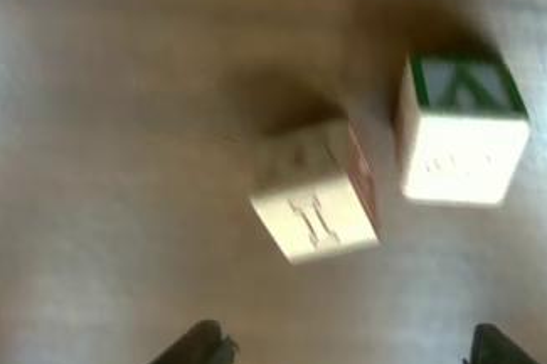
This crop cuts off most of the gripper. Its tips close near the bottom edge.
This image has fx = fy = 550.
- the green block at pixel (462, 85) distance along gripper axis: 2.9 inches
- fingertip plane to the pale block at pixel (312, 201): 2.6 inches
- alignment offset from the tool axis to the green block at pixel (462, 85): 1.3 inches to the right; 1.0 inches up
